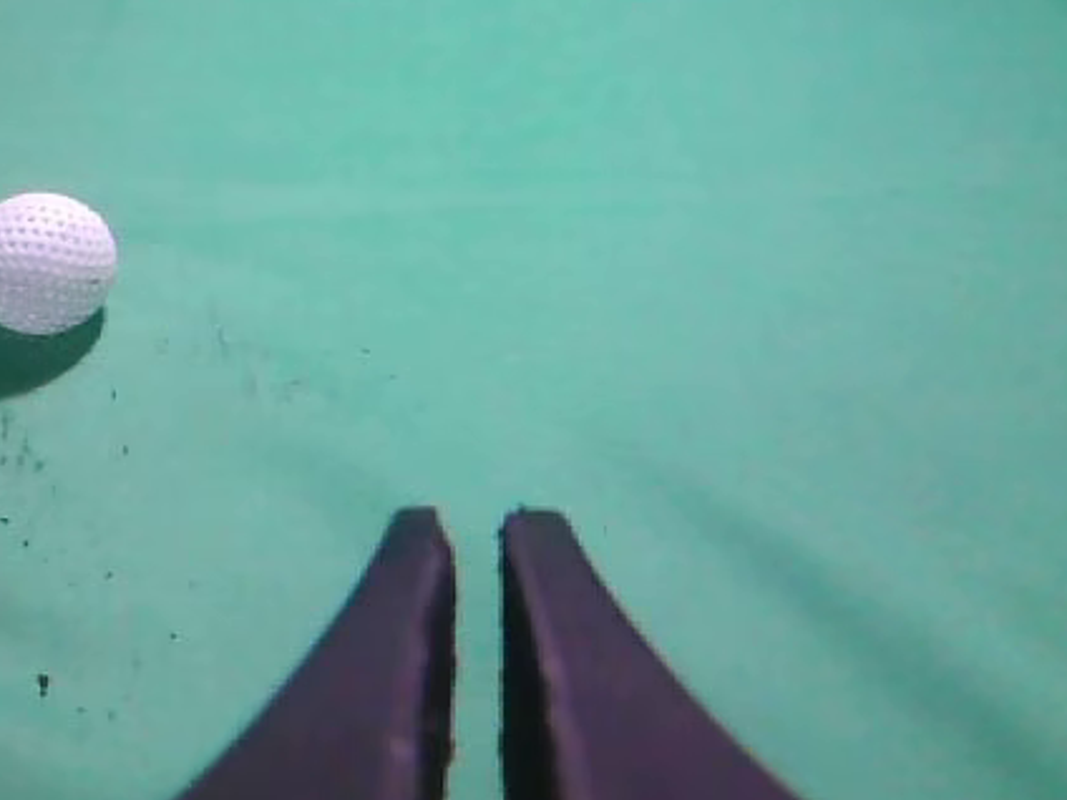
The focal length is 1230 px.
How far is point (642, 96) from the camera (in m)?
0.437
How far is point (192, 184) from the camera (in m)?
0.414
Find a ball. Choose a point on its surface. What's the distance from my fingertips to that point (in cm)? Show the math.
Where the fingertips would meet: pixel (464, 497), depth: about 12.1 cm
Ball: pixel (44, 252), depth: about 33.6 cm
Forward = object depth - fingertip depth = 33.6 - 12.1 = 21.5 cm
Right of the fingertips: about -11.6 cm
Down from the fingertips: about -2.2 cm
Straight-line distance = sqrt(forward^2 + right^2 + down^2) = sqrt(21.5^2 + (-11.6)^2 + (-2.2)^2) = 24.5 cm
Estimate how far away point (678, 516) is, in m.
0.289
